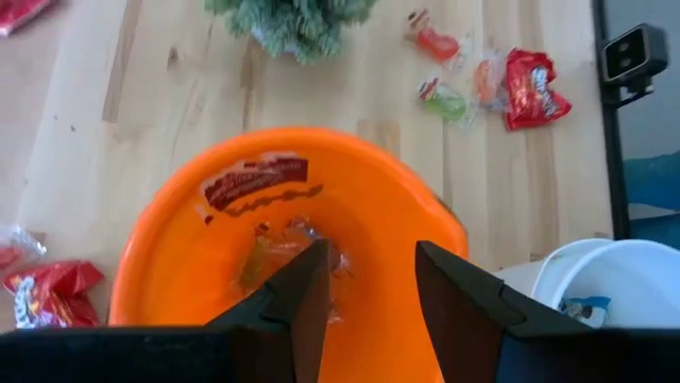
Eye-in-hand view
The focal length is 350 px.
toward the red candy packet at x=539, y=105, the camera-relative depth direction for the orange bucket at x=341, y=184: farther
Direction to move the gripper sideways, away from the orange bucket at x=341, y=184: right.
Compared with the red candy packet, the orange bucket at x=341, y=184 sits to the left in the photo.
Sliding the orange bucket at x=341, y=184 over to the red candy packet would move it in the image in this vertical direction: up.
